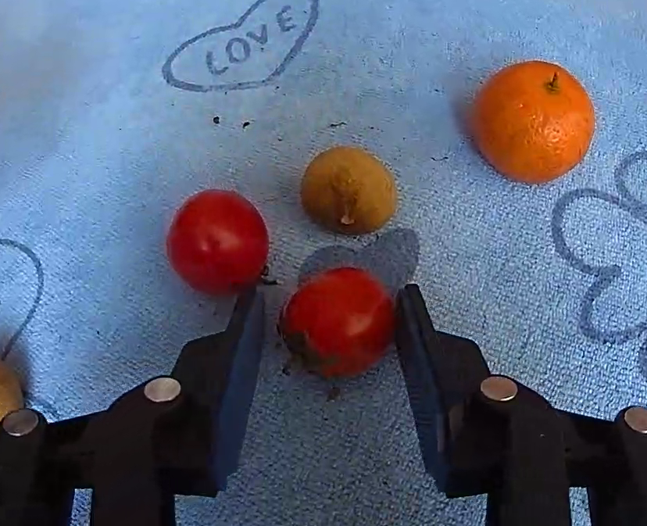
The spot at (x=37, y=202) lies at roughly 16.8 centimetres from the camera.
The spot at (x=586, y=173) lies at roughly 14.3 centimetres from the camera.
Measured from the camera, the farther of the spot at (x=163, y=19) and the spot at (x=104, y=119) is the spot at (x=163, y=19).
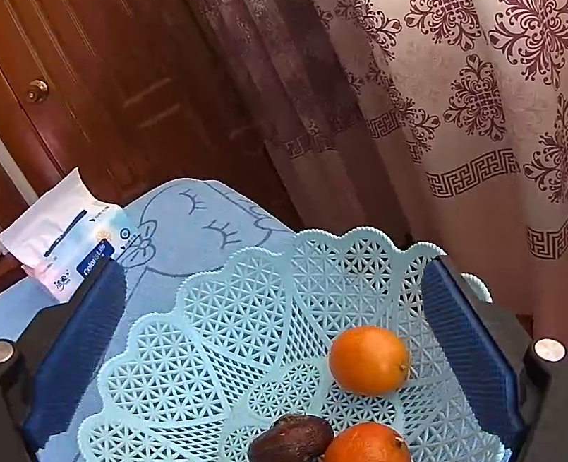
The spot at (x=344, y=441) lies at roughly 17.6 centimetres from the camera.
The spot at (x=545, y=381) lies at roughly 7.0 centimetres from the camera.
Measured from the camera, the farther of the spot at (x=468, y=225) and the spot at (x=554, y=97) is the spot at (x=468, y=225).
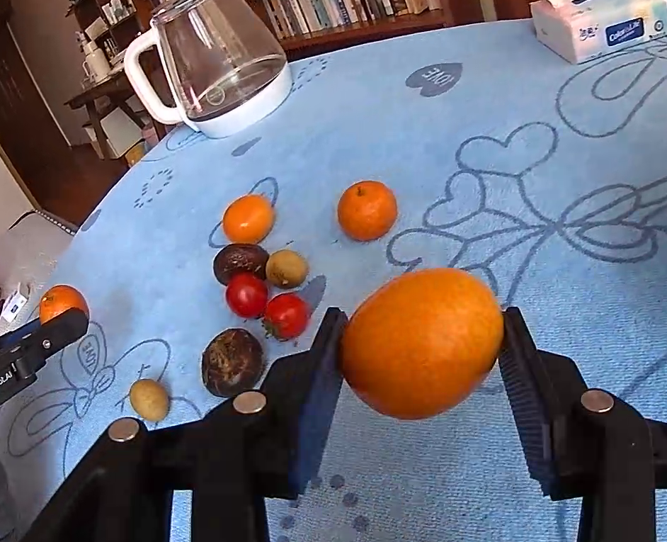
The spot at (x=266, y=213) lies at roughly 33.4 centimetres from the camera.
The spot at (x=555, y=20) lies at roughly 32.5 centimetres from the camera.
Measured from the camera, the farther of the spot at (x=102, y=428) and the spot at (x=531, y=248) is the spot at (x=102, y=428).
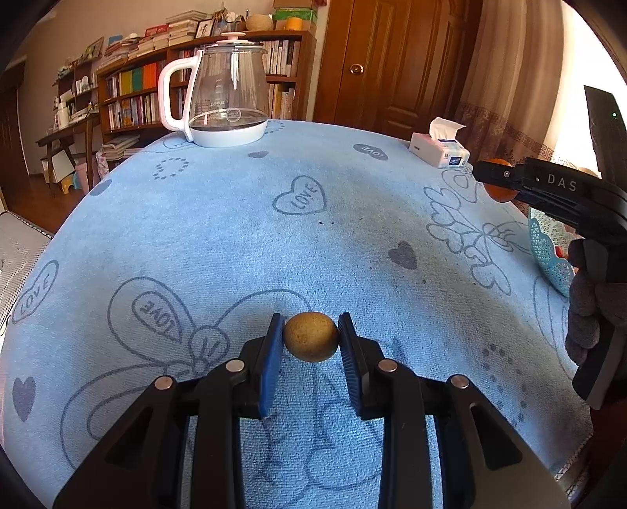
The spot at (x=517, y=224) lies at roughly 32.4 centimetres from the camera.
The spot at (x=461, y=269) lies at roughly 21.4 centimetres from the camera.
Measured from the camera, the farther of the spot at (x=492, y=340) and the spot at (x=272, y=172) is the spot at (x=272, y=172).
